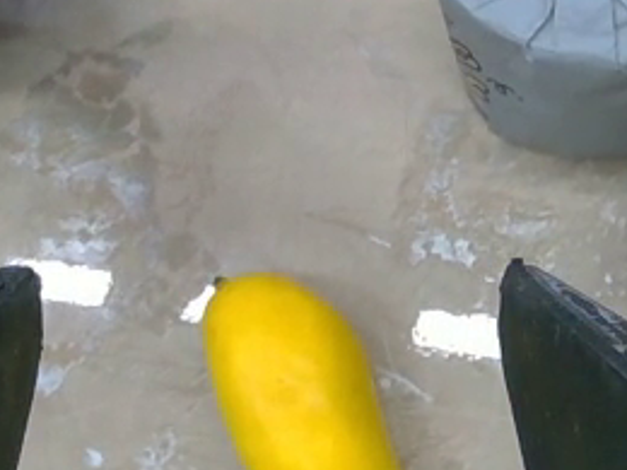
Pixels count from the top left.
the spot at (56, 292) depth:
477 millimeters
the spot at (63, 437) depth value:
455 millimeters
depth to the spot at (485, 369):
423 millimeters
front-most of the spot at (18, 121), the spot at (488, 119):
the spot at (488, 119)
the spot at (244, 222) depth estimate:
465 millimeters
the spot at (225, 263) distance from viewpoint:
462 millimeters
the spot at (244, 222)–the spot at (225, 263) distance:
22 millimeters
